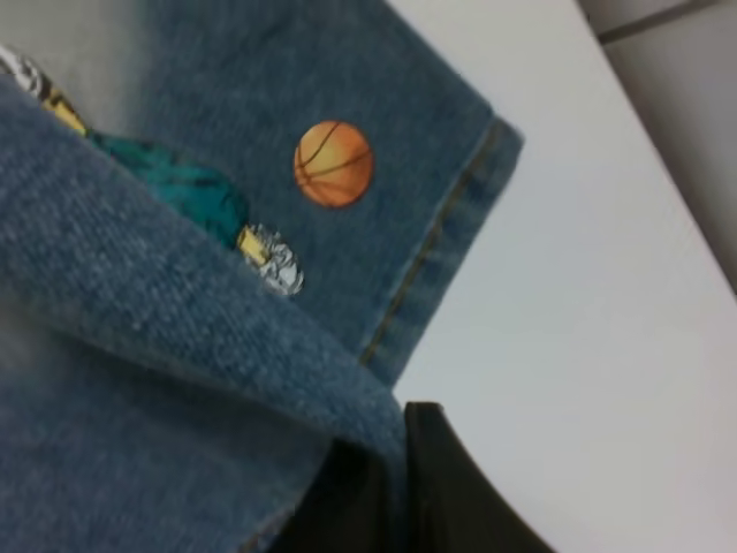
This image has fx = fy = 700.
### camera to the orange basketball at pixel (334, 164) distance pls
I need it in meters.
Estimated at 0.242 m.

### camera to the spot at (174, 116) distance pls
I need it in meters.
Estimated at 0.222 m.

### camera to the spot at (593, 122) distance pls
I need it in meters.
Estimated at 0.281 m.

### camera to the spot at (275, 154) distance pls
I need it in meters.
Estimated at 0.235 m.

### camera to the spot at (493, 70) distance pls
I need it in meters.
Estimated at 0.260 m.

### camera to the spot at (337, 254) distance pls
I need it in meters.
Estimated at 0.246 m.

